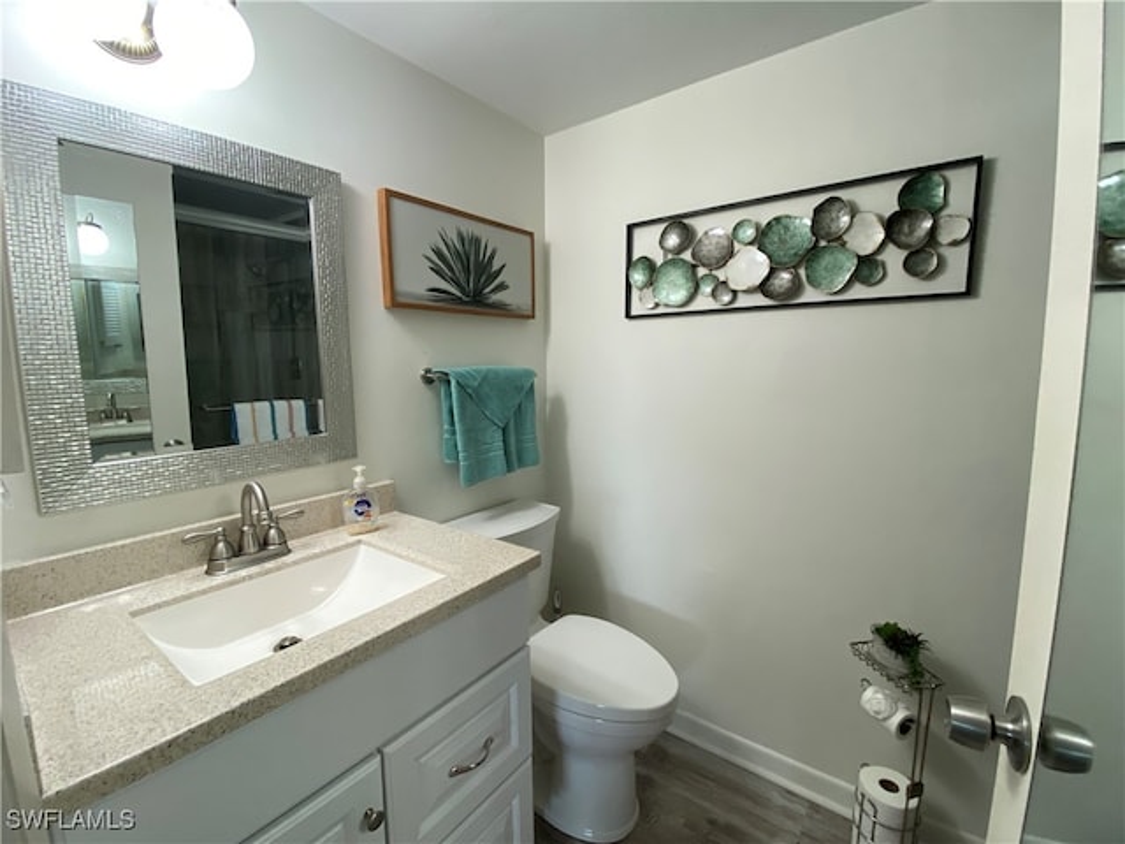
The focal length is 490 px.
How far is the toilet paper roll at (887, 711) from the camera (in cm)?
123.9
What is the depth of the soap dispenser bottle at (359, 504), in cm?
124.8
